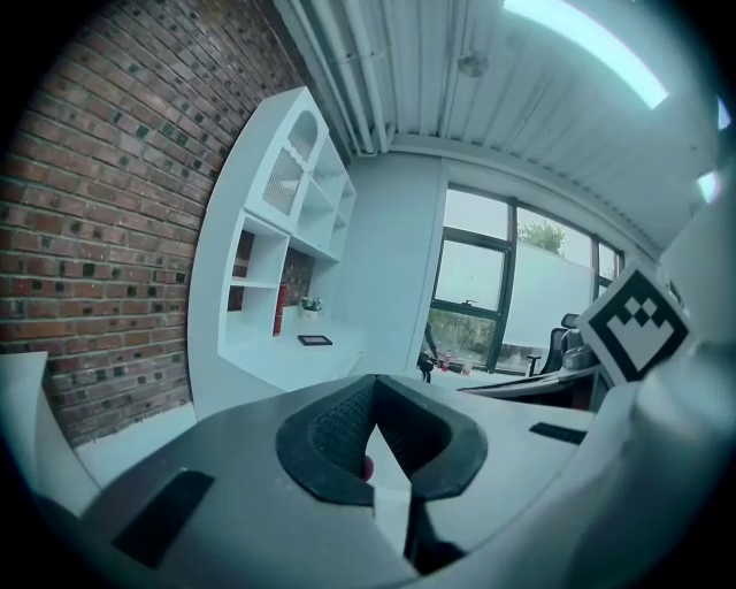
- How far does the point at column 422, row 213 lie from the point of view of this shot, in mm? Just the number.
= 1600
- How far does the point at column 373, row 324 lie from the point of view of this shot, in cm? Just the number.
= 162.8
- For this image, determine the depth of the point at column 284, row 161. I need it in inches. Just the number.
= 22.4
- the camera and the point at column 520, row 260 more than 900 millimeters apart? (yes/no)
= Yes.
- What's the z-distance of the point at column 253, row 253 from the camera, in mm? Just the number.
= 769
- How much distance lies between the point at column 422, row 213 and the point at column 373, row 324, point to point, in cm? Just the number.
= 120.7
